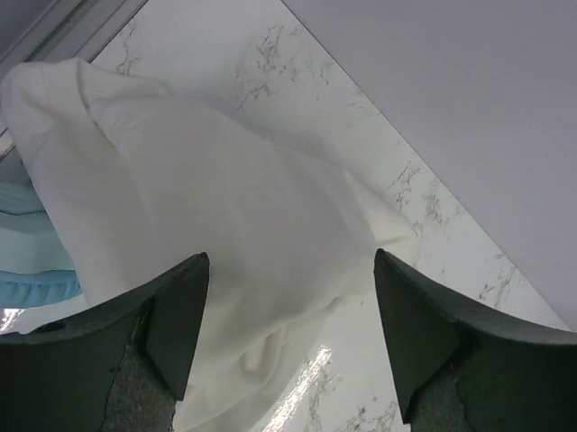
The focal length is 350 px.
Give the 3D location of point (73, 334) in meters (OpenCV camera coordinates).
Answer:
(-0.041, 0.022, 0.066)

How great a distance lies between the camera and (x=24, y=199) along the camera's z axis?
7.19 inches

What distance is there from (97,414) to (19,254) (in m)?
0.137

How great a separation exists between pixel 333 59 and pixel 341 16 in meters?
0.052

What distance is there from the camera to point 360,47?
0.927ft

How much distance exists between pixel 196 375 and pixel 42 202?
0.123 m

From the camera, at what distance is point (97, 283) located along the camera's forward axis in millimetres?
177

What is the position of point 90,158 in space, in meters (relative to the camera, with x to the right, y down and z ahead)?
(-0.125, -0.036, 0.216)

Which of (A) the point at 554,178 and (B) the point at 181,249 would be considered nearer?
(B) the point at 181,249

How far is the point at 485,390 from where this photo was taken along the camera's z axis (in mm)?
64

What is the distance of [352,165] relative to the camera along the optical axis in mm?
337

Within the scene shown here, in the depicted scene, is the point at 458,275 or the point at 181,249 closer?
the point at 181,249

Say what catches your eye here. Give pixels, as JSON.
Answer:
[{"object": "cream-white shirt", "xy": [180, 179]}]

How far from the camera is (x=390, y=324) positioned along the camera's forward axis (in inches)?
4.96

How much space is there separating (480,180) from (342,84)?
0.160 meters

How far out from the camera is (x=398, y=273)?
0.118m

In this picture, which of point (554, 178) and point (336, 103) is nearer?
point (554, 178)

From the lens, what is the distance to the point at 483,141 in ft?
0.935
